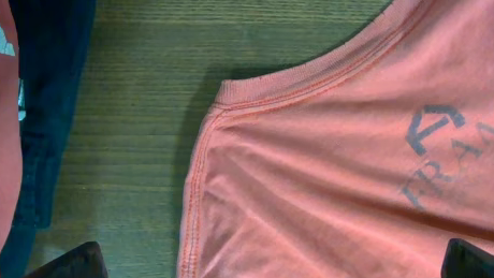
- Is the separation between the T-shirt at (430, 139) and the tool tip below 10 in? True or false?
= true
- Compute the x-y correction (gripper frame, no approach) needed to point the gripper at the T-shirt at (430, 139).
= right: 4.1 in; down: 1.3 in
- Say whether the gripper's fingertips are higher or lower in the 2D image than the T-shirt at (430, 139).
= lower
